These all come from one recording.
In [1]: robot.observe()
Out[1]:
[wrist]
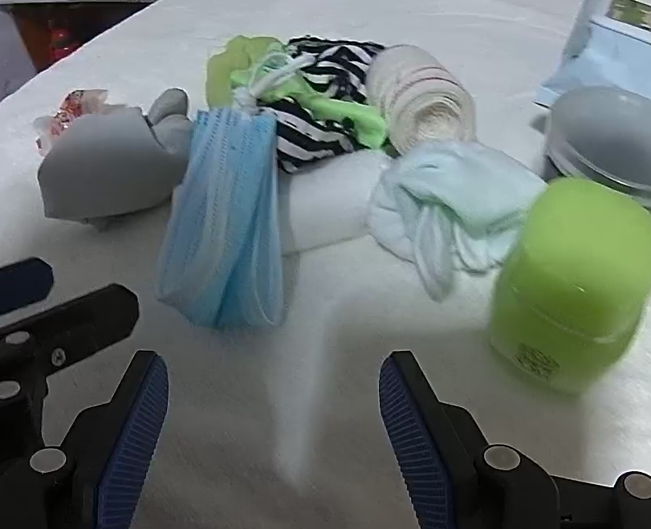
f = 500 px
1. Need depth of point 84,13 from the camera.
0.964 m.
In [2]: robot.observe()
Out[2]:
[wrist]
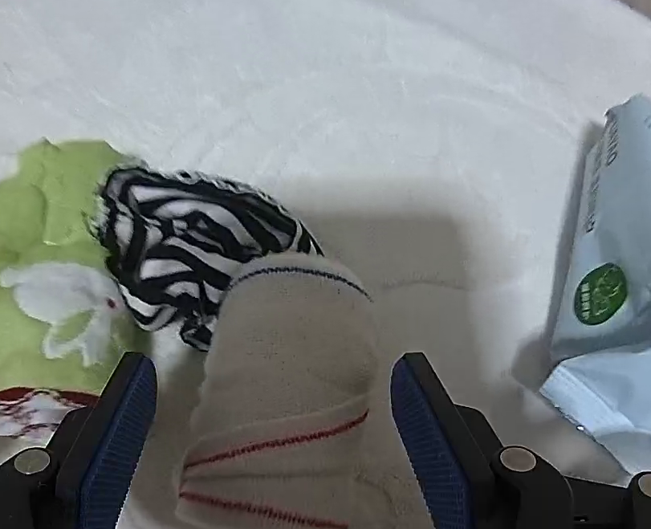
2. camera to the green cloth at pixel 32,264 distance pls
0.133 m.
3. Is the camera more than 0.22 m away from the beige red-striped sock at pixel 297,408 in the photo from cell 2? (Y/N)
N.
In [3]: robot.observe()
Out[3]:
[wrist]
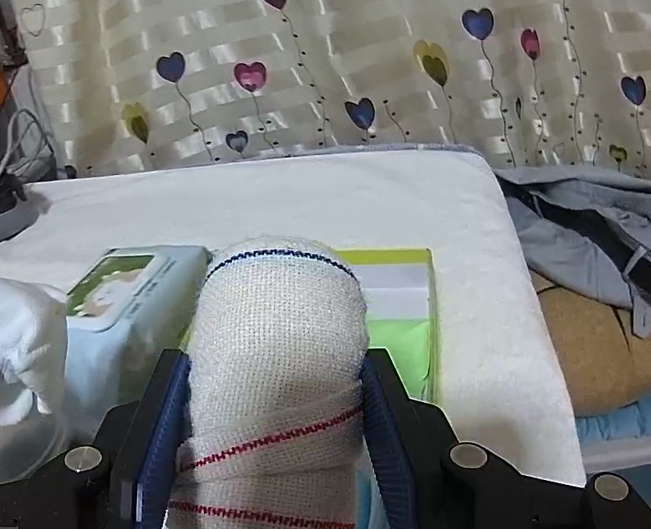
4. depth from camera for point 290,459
0.102 m.
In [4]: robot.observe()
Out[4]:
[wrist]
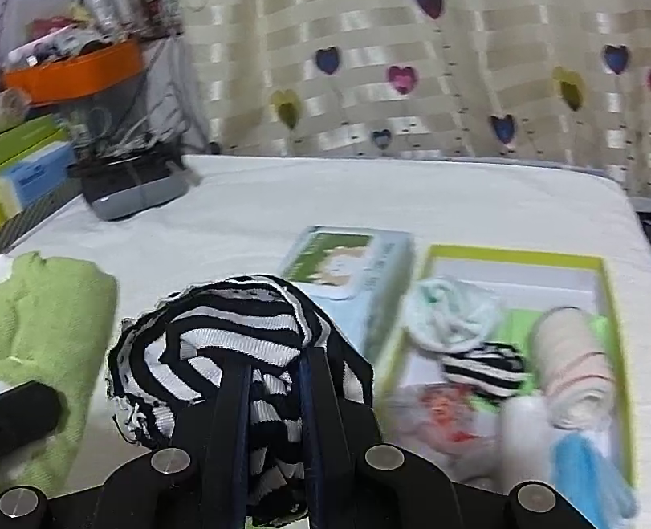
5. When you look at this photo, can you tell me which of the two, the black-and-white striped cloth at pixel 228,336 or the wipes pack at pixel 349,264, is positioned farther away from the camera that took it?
The wipes pack.
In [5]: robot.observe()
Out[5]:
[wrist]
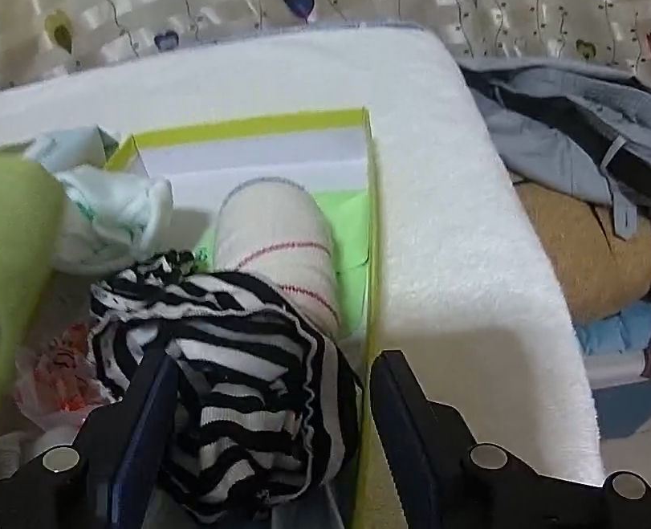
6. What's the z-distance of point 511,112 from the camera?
0.566 m.
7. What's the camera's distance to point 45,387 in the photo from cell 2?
0.111 m.
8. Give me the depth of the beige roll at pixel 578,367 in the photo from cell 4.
0.254 m.
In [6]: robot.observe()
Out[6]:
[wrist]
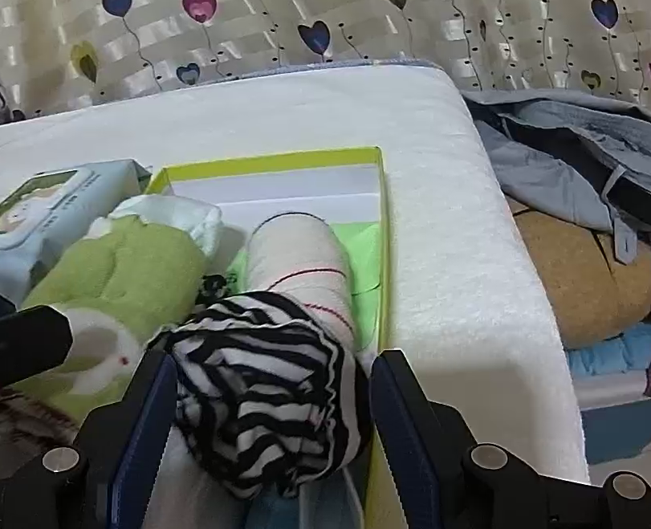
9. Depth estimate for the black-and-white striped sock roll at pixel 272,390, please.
0.148 m.
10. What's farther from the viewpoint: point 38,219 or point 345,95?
Point 345,95.
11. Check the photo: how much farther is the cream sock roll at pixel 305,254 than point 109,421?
0.118 m.
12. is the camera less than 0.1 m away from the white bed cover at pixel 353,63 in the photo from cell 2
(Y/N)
N.
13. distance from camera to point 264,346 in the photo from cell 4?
0.112 m.
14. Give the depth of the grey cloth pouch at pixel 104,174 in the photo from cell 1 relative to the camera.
0.214 m.
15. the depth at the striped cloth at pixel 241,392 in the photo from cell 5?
0.121 m.
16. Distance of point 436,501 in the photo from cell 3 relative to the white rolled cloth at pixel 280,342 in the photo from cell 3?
0.049 m.
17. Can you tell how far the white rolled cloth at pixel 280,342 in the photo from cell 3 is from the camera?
0.107 m.
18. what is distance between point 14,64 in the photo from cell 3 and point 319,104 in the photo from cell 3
0.626 m.
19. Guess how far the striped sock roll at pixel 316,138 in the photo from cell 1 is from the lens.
0.194 m.
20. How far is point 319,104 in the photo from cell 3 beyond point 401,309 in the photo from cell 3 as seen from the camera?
0.413 m.
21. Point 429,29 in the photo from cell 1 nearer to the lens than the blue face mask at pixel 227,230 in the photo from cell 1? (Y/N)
N.
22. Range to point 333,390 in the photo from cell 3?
0.107 m.
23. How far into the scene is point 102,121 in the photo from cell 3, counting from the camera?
0.720 m.
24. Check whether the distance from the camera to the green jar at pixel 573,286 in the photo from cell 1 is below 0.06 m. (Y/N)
N.
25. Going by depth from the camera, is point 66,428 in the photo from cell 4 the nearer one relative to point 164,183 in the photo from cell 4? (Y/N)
Y.
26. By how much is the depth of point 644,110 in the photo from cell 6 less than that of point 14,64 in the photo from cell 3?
0.253 m.
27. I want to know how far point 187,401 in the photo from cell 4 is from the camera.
0.104 m.
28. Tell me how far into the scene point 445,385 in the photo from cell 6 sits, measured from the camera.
0.206 m.
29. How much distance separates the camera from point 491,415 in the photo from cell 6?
0.191 m.
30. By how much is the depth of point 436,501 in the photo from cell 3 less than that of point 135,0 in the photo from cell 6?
0.534 m.
